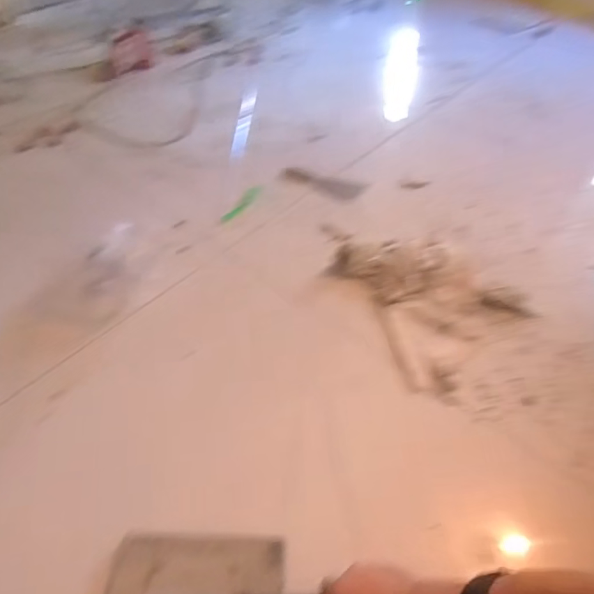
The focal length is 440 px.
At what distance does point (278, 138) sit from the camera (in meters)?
1.187

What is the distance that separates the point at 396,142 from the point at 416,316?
60.8 cm

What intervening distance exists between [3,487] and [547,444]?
75.3cm

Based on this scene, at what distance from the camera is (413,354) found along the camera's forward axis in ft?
2.353

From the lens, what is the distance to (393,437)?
64.1 centimetres

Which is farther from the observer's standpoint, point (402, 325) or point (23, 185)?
point (23, 185)

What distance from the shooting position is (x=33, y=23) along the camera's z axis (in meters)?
1.956

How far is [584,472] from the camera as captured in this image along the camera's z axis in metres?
0.580

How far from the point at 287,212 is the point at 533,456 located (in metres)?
0.653

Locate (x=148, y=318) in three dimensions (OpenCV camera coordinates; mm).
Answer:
(-274, 40, 810)

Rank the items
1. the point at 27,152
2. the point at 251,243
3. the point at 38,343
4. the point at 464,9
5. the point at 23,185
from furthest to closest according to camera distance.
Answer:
the point at 464,9 → the point at 27,152 → the point at 23,185 → the point at 251,243 → the point at 38,343

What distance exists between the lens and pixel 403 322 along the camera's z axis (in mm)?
759

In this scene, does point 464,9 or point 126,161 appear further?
point 464,9

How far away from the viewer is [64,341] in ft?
2.479

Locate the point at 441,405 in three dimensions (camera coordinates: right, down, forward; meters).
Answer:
(0.221, 0.166, 0.670)

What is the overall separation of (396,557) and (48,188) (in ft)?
3.398

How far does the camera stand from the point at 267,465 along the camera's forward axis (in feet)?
2.145

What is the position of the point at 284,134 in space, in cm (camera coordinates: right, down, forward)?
(-3.4, -44.5, 120.1)

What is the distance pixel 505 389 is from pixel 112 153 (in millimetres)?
1104

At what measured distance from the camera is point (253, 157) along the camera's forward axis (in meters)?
1.120

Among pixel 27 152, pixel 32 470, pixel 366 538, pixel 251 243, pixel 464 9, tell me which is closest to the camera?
pixel 366 538

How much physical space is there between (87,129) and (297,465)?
1.185 m

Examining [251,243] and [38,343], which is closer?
[38,343]
